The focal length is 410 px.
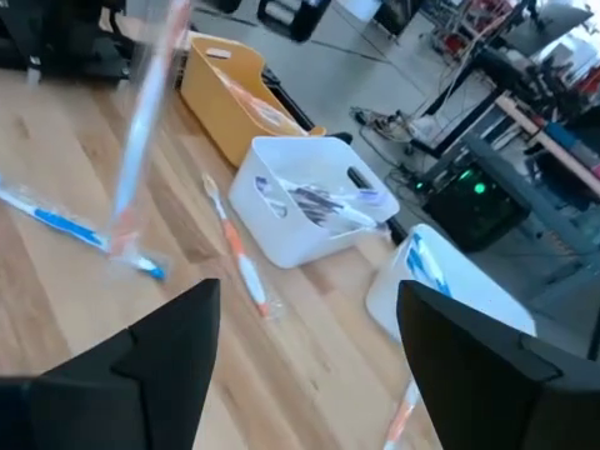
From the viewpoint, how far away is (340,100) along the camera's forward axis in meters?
3.616

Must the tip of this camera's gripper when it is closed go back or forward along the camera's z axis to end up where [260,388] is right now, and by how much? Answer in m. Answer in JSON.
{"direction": "forward", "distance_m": 0.237}

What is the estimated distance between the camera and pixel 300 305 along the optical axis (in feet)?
1.444

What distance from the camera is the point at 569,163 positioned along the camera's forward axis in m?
2.812

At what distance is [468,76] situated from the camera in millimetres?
3563

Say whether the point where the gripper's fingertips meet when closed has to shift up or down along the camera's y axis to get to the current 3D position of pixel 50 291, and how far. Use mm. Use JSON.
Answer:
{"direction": "down", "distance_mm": 32}

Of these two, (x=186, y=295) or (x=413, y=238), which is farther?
(x=413, y=238)

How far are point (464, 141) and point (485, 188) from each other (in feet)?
1.556

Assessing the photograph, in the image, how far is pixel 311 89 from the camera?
3430 millimetres

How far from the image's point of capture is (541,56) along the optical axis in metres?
3.190

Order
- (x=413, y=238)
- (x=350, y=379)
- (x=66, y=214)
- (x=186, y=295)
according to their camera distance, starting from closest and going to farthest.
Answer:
1. (x=186, y=295)
2. (x=66, y=214)
3. (x=350, y=379)
4. (x=413, y=238)

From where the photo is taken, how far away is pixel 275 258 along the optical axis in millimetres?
451

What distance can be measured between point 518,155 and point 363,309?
3.363m

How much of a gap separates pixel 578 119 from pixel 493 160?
908mm

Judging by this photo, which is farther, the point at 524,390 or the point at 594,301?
the point at 594,301

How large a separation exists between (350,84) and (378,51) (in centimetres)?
137.3

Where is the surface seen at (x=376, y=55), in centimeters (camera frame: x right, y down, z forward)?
(93.3, -207.7, 506.4)

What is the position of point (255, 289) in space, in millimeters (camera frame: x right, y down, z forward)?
(-45, 65, 410)

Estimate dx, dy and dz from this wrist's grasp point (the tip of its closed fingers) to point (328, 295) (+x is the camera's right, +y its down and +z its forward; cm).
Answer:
(2.9, 6.3, 36.7)

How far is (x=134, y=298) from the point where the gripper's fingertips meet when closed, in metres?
0.267

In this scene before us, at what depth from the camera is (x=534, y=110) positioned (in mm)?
3102

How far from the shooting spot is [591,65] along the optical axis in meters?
3.315

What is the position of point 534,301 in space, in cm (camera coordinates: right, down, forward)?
(164.1, 54.1, 296.4)

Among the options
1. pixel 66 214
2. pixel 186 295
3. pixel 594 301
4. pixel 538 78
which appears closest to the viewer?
pixel 186 295

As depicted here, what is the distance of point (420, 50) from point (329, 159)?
4.814m

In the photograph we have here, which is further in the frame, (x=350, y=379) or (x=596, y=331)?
(x=596, y=331)

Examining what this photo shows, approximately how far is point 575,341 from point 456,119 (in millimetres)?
1887
